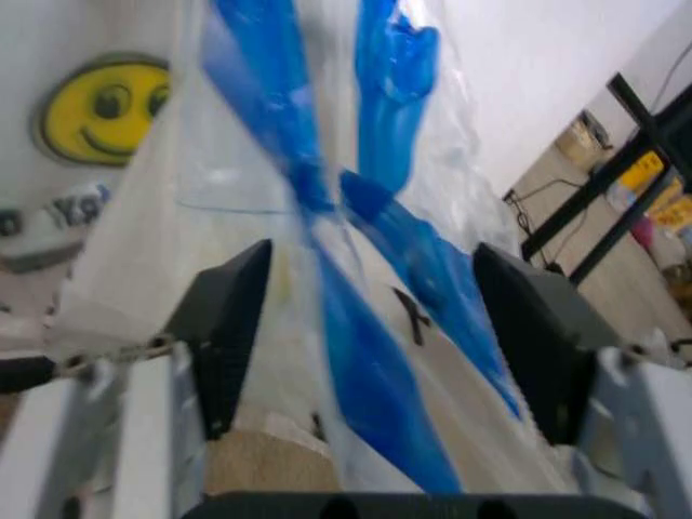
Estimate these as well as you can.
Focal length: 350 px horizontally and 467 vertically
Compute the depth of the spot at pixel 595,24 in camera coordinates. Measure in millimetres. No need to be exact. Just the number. 383
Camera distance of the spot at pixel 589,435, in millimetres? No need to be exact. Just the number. 85
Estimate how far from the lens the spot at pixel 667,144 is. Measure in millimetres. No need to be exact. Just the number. 990
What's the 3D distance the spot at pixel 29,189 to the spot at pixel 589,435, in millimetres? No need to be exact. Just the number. 287
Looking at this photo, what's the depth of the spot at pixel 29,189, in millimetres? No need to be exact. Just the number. 209
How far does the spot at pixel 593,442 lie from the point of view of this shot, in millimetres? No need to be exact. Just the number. 85
